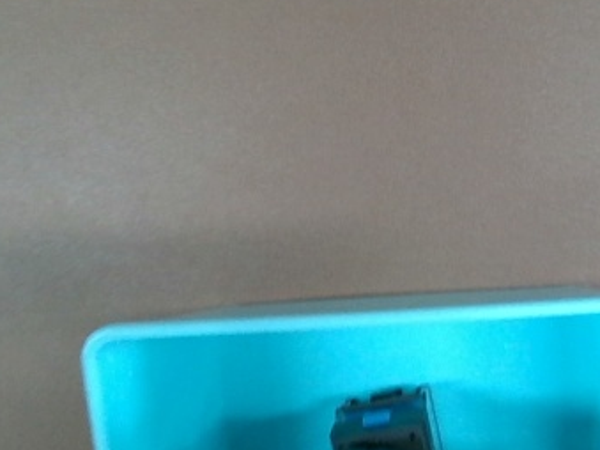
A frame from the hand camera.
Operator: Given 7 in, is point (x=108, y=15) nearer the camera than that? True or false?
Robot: false
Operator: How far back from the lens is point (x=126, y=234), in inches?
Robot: around 9.6 in
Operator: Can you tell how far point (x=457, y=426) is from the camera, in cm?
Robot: around 22.3 cm
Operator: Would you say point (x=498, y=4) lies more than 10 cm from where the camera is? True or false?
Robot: true
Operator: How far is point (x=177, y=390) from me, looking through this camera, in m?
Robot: around 0.208 m
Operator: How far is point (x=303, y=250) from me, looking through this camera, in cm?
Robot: around 23.1 cm
